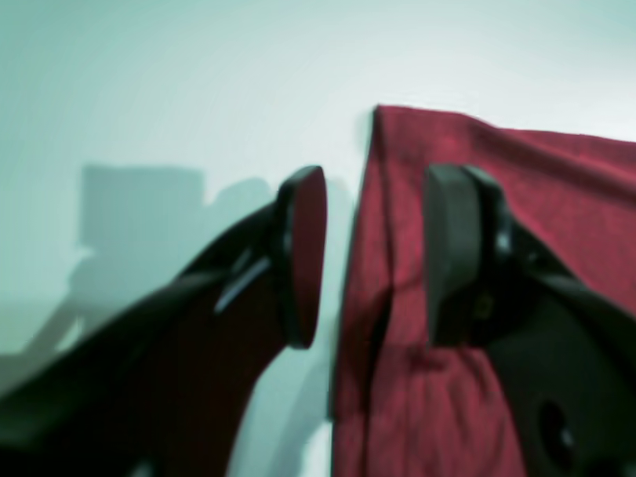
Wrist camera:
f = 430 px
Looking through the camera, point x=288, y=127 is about 0.20 metres away.
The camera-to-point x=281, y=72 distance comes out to 0.21 metres.
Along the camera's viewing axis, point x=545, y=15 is 0.23 metres out.
